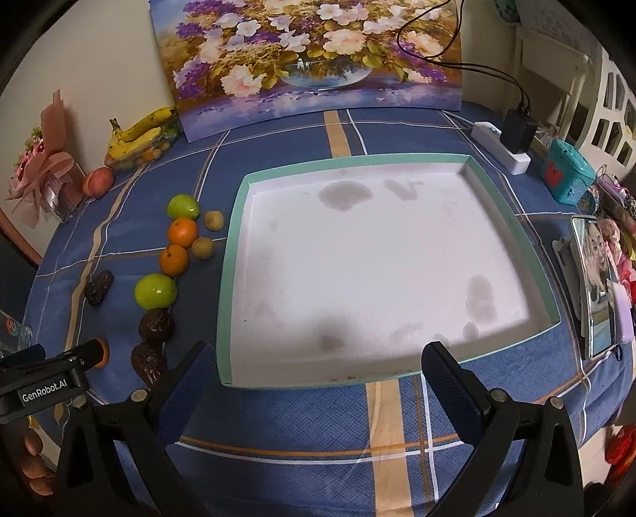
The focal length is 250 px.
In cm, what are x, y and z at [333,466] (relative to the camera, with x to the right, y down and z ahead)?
(1.2, 13.9, 13.5)

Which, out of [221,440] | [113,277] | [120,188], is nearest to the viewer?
[221,440]

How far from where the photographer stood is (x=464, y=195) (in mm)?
247

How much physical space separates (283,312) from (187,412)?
0.138 meters

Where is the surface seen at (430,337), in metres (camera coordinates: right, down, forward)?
(0.092, 0.052, 0.177)

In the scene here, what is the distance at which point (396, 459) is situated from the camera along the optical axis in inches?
5.19

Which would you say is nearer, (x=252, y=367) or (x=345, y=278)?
(x=252, y=367)

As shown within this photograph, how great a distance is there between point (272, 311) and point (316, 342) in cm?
4.8

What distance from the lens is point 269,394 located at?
17.2 cm

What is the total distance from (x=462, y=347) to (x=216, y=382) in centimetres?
20.7

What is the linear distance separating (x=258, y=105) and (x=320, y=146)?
193 mm

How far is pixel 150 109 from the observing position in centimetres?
39.1

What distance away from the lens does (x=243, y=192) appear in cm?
25.8

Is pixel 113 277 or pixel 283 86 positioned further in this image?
pixel 283 86

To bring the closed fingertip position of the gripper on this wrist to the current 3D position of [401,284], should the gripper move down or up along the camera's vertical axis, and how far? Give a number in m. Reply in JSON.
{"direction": "up", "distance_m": 0.026}

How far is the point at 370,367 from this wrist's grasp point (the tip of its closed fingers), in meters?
0.070

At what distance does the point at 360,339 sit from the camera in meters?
0.185

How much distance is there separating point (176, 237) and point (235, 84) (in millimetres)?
331

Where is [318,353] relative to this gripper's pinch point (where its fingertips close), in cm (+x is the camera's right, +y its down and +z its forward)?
(0.0, 2.7, 5.5)

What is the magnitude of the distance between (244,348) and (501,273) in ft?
0.828

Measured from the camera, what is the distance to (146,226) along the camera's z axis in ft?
0.972

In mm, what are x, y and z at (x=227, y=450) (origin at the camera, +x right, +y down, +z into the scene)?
(-71, 142, 147)

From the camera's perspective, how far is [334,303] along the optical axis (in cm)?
20.3

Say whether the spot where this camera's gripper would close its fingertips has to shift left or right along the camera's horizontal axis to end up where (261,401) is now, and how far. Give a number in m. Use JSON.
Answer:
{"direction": "left", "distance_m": 0.045}

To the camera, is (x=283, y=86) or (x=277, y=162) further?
(x=283, y=86)

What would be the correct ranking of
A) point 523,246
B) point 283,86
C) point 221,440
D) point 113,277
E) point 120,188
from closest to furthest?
point 221,440, point 523,246, point 113,277, point 283,86, point 120,188

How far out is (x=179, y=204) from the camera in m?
0.260
